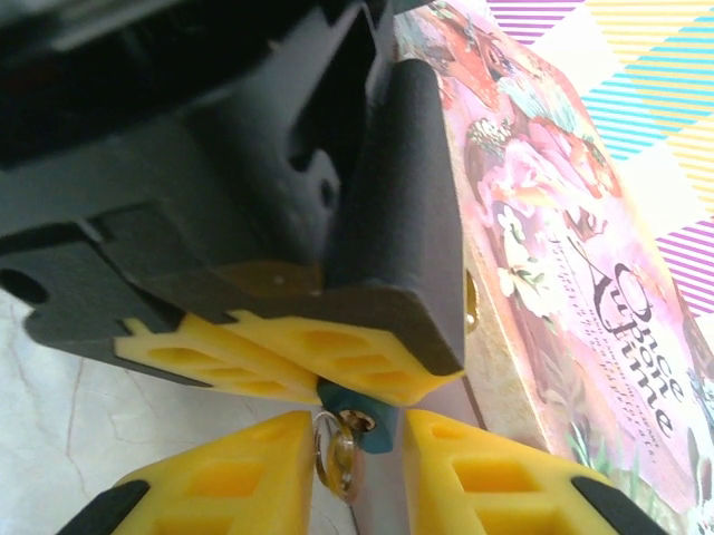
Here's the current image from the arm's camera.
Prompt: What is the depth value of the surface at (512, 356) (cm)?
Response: About 10.8 centimetres

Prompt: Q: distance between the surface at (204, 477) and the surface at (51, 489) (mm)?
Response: About 70 millimetres

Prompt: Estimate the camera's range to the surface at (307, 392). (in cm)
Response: About 8.2 centimetres

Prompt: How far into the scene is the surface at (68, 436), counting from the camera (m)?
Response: About 0.116 metres

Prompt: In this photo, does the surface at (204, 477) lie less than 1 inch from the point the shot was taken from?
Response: No

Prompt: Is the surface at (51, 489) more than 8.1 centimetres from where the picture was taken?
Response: Yes

